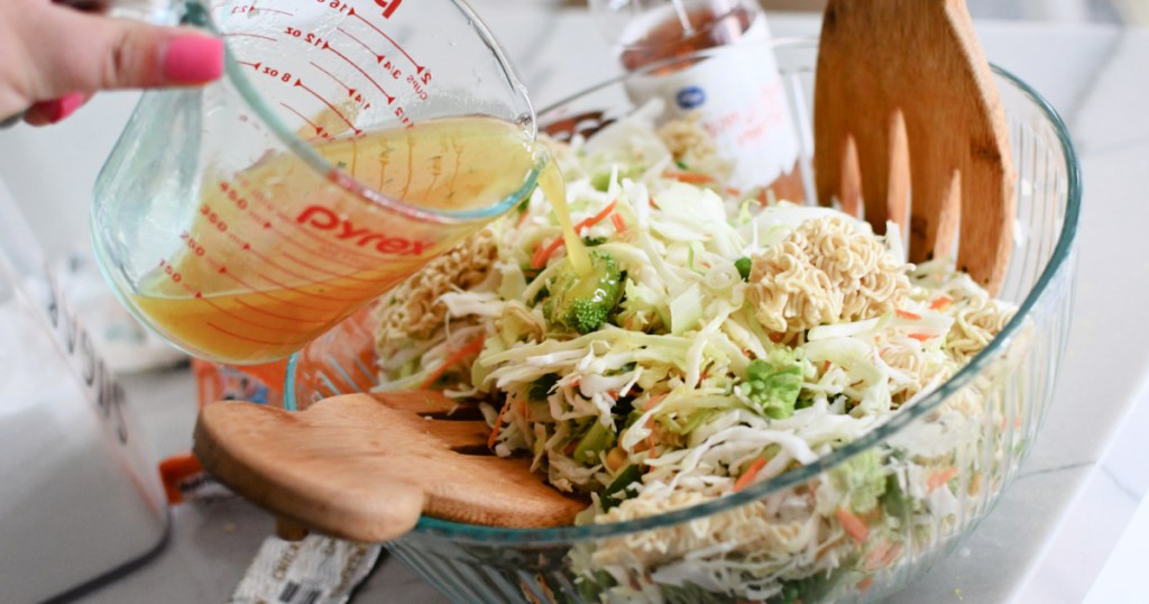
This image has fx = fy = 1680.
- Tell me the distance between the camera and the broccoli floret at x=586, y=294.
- Roughly 0.614 m.
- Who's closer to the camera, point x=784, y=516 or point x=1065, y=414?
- Point x=784, y=516.
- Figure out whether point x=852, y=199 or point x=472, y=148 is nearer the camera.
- Point x=472, y=148.
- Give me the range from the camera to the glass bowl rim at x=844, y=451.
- Roughly 0.507 m.
